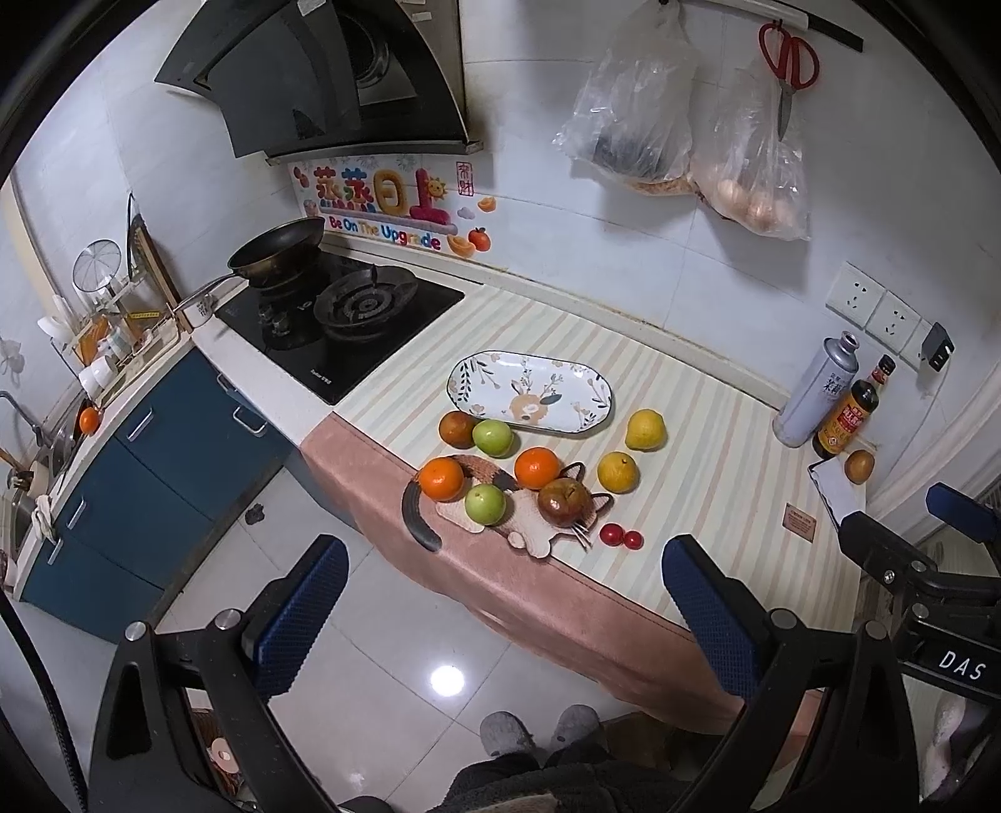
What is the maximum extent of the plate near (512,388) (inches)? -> ~11 in
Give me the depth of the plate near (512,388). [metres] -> ~0.65 m
